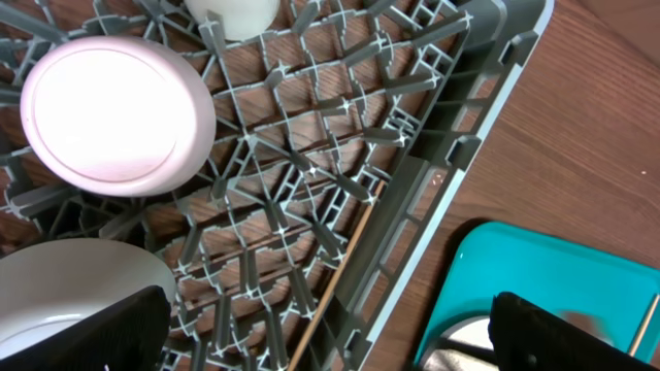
Of the point at 590,158 and the point at 17,113, the one with the larger depth is the point at 590,158.
The point at 475,14 sits 321 millimeters from the camera.
The camera is separated from the point at 135,316 by 79 millimeters.
Along the camera's viewing axis, the point at 50,174 is 280 millimeters out.
